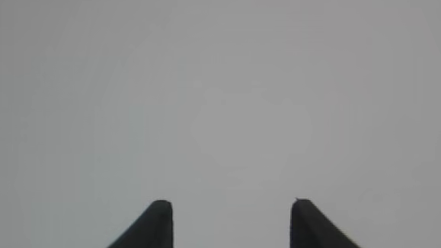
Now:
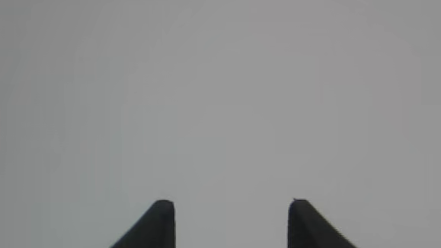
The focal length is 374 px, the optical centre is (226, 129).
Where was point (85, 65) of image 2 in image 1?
out of view
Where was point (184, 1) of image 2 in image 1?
out of view
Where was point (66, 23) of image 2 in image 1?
out of view
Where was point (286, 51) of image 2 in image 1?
out of view
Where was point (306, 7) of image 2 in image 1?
out of view
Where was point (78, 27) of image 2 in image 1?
out of view
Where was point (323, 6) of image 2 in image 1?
out of view
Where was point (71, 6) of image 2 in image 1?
out of view
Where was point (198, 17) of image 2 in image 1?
out of view
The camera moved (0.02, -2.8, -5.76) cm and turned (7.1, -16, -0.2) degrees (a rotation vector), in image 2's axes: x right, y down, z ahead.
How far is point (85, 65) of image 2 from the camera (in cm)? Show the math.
Same point in image 1: out of view, so can't triangulate
Estimated depth: about 32.2 cm
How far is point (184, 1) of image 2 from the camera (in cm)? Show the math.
Same point in image 1: out of view, so can't triangulate
Estimated depth: about 32.8 cm
